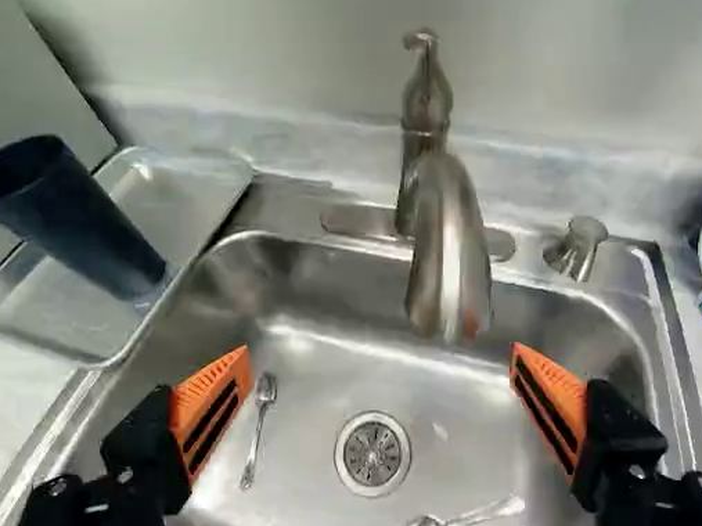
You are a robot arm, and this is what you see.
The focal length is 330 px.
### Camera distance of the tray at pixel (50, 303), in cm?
42.7 centimeters

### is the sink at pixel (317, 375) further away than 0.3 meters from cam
Yes

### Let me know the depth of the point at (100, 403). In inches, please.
14.0 inches

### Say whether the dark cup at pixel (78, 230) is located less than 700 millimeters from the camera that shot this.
Yes

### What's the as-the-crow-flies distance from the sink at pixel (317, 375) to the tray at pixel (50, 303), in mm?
359 millimeters

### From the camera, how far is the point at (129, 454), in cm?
10.8 centimeters

